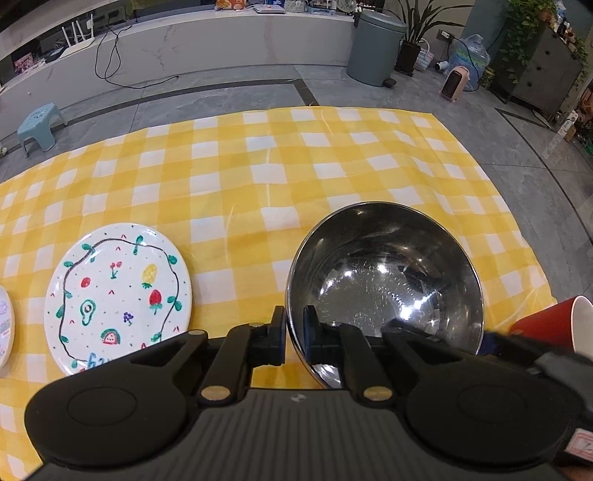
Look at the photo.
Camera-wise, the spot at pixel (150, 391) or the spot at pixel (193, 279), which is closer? the spot at pixel (150, 391)
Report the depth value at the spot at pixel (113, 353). around 6.6 inches
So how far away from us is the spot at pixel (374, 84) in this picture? around 49.8 inches
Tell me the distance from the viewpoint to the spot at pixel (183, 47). around 40.2 inches
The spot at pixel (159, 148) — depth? around 11.2 inches
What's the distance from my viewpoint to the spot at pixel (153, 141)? around 11.4 inches
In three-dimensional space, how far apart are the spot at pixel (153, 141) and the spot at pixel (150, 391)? around 12.6 inches
